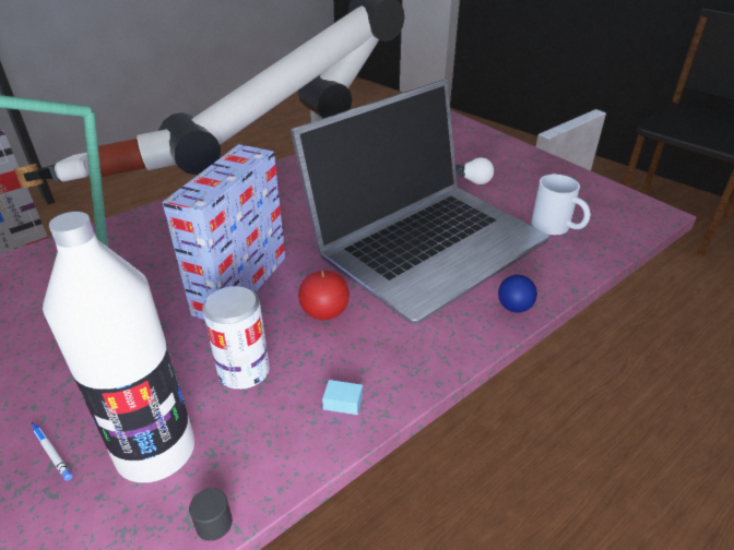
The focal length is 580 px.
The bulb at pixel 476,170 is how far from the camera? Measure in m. about 1.128 meters
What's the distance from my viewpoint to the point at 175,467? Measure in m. about 0.652 meters
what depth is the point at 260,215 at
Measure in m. about 0.855 meters
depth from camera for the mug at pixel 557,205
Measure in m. about 0.985 meters
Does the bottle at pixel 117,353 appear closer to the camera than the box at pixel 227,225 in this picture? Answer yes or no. yes
